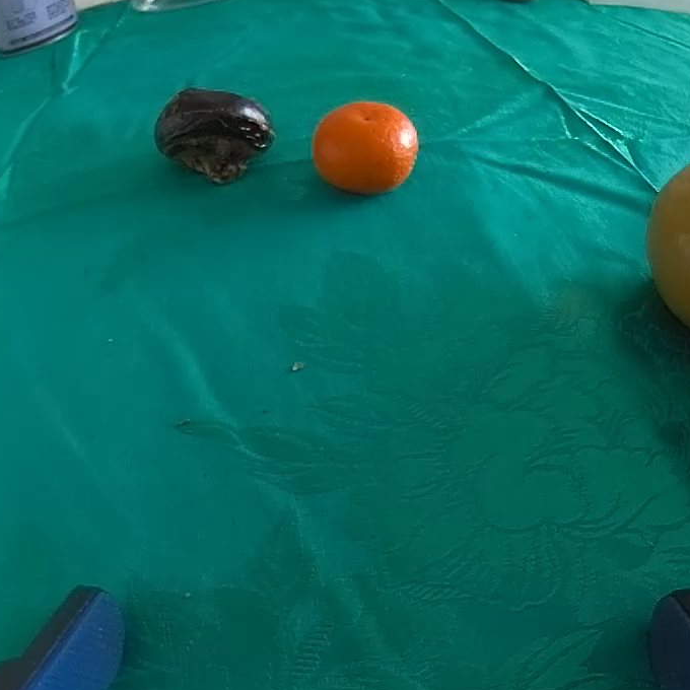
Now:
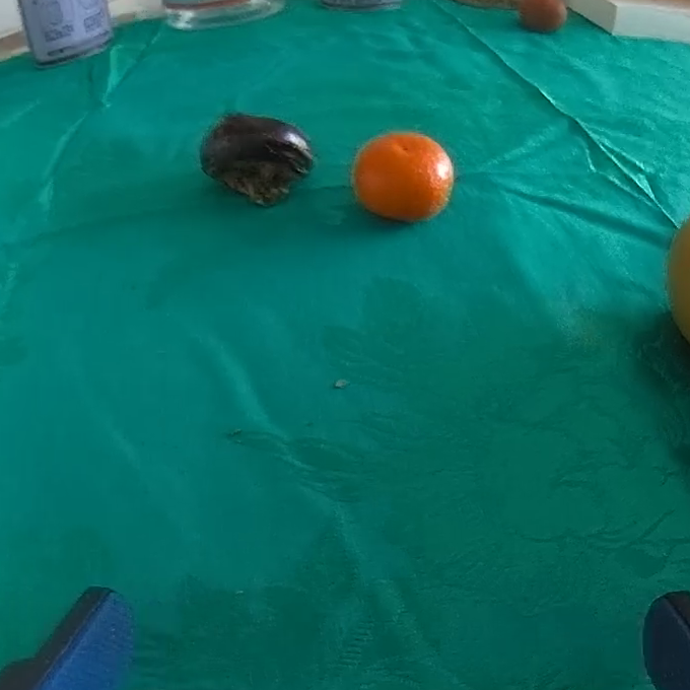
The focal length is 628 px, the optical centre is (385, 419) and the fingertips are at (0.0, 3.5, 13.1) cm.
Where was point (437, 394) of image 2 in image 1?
[401, 374]
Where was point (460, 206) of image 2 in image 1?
[427, 175]
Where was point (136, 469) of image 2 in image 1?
[84, 464]
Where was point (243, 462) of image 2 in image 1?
[193, 453]
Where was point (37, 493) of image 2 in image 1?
out of view
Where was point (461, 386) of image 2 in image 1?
[426, 365]
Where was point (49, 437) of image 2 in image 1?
out of view
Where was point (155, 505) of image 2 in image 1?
[103, 502]
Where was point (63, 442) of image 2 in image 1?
[12, 439]
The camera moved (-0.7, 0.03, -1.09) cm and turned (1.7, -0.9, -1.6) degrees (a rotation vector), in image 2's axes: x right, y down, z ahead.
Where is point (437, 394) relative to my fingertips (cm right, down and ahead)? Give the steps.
Same point in image 1: (401, 374)
Lens distortion: small
With the camera's turn undone = (401, 374) rotated by (-1.7, 0.9, 1.6) degrees = (412, 393)
Disparity in x = 412 - 437 = -25 px
Pixels from centre = 412 - 385 = 27 px
Depth = (focal length * move right - pixels from centre * move ahead) / disparity = (628 * (-0.7) - 27 * (-1.09)) / (-25) = (-439.6 - (-29.43)) / (-25) = -410.17 / (-25) = 16.4 cm
Right of the camera = (x - centre x) * depth / focal length = (437 - 385) * 16.4 / 628 = 1.4 cm
Down from the camera = (y - centre y) * depth / focal length = (394 - 419) * 16.4 / 628 = -0.7 cm
Offset = (right, down, depth) - fingertips = (1.4, -0.7, 16.4) - (0.0, 3.5, 13.1) = (1.4, -4.2, 3.3) cm
Between the fingers? no
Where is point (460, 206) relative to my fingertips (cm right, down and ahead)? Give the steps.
Same point in image 1: (427, 175)
Lens distortion: small
With the camera's turn undone = (427, 175) rotated by (-1.7, 0.9, 1.6) degrees = (443, 197)
Disparity in x = 443 - 460 = -17 px
Pixels from centre = 443 - 385 = 58 px
Depth = (focal length * move right - pixels from centre * move ahead) / disparity = (628 * (-0.7) - 58 * (-1.09)) / (-17) = (-439.6 - (-63.22)) / (-17) = -376.38 / (-17) = 22.1 cm
Right of the camera ~ 2.8 cm
Down from the camera ~ -7.9 cm
Offset = (right, down, depth) - fingertips = (2.8, -7.9, 22.1) - (0.0, 3.5, 13.1) = (2.8, -11.4, 9.0) cm
Between the fingers? no
